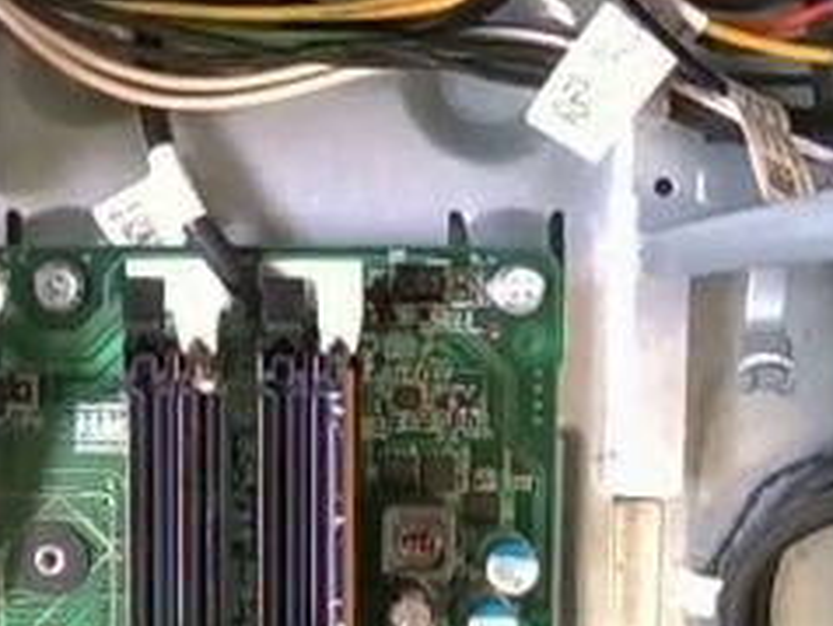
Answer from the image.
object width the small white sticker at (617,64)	0.5 inches.
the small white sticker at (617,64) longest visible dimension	0.7 inches.
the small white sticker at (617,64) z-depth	7.4 inches.
